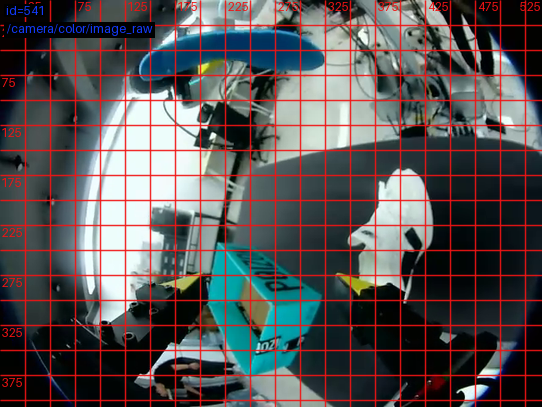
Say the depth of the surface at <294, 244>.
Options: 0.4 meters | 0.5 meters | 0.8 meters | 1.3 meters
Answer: 0.5 meters
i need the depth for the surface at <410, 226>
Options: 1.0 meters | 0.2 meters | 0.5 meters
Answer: 0.2 meters
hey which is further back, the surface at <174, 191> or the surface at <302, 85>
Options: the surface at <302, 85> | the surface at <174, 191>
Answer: the surface at <174, 191>
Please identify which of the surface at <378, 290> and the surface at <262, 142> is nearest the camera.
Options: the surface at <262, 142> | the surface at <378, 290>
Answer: the surface at <378, 290>
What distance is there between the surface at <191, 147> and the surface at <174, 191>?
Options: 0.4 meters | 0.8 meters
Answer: 0.8 meters
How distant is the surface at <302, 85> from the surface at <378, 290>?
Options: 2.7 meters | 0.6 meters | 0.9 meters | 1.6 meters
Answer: 2.7 meters
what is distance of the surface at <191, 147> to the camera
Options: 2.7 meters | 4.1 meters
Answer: 2.7 meters
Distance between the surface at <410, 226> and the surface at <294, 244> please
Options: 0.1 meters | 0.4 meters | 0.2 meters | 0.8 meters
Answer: 0.4 meters
